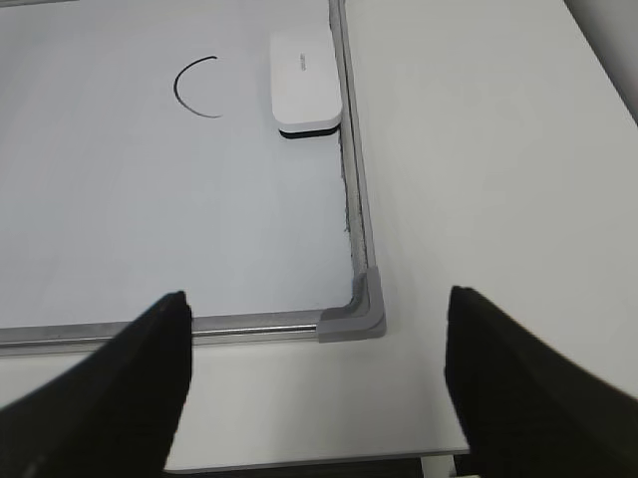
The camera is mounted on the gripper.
Along the camera's viewing axis, the spot at pixel (270, 297) is 33.9 cm out.
The distance from the spot at pixel (183, 272) to the spot at pixel (91, 329) is 7.0 cm.
The spot at pixel (91, 329) sits 33.4 cm from the camera.
The 3D distance between the spot at pixel (350, 336) and the spot at pixel (588, 208) comes to 20.5 cm.
The spot at pixel (183, 272) sits deeper in the scene than the spot at pixel (93, 455), by 28.5 cm.
The spot at pixel (455, 426) has a depth from the camera of 29.2 cm.
